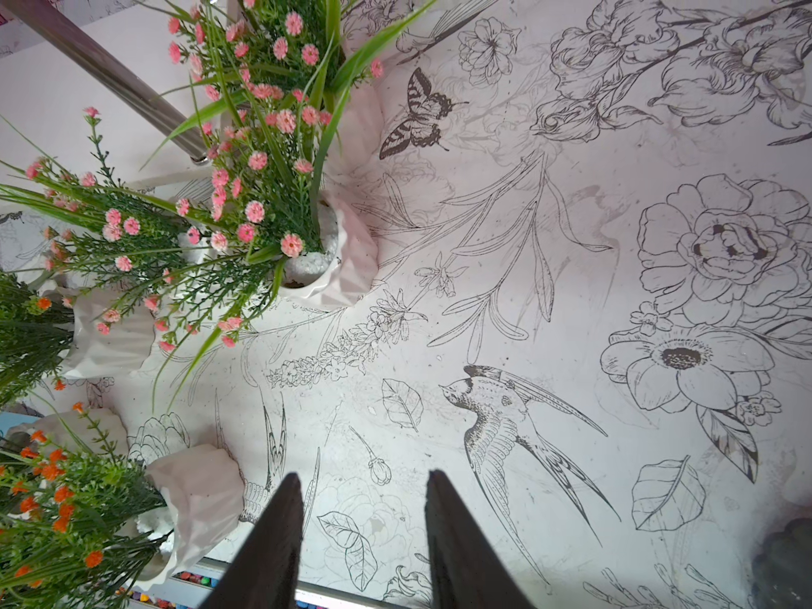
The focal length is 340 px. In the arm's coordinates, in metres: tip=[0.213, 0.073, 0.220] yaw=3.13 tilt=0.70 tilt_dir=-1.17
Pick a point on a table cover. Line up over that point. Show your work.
Table cover: at (570, 316)
Going straight down, the gripper lands at: (444, 405)
Offset right in the picture ≈ 0.101 m
Offset up in the picture ≈ 0.068 m
Picture right, in the arm's axes = (cos(yaw), sin(yaw)) = (cos(3.13), sin(3.13)) = (-1.000, 0.012)
Picture up, in the arm's axes = (-sin(yaw), cos(yaw)) = (-0.012, -1.000)
Move = offset right · picture right + offset up · picture up = 0.101 · (-1.000, 0.012) + 0.068 · (-0.012, -1.000) = (-0.102, -0.067) m
New position = tip + move = (0.213, 0.073) + (-0.102, -0.067) = (0.111, 0.006) m
Length of the move = √((-0.102)² + (-0.067)²) = 0.122 m
Lined up before the move (within 0.02 m)? 0.122 ≥ 0.02, so no
